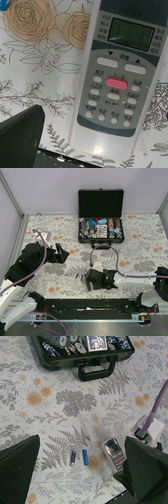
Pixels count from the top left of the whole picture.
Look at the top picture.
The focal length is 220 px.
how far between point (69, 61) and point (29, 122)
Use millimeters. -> 61 mm
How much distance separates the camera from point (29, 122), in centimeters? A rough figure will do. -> 13 cm
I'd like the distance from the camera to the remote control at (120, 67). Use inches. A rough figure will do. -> 6 in
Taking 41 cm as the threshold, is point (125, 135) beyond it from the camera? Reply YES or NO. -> NO
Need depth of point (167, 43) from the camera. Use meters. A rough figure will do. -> 0.14 m
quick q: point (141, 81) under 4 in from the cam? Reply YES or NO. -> NO
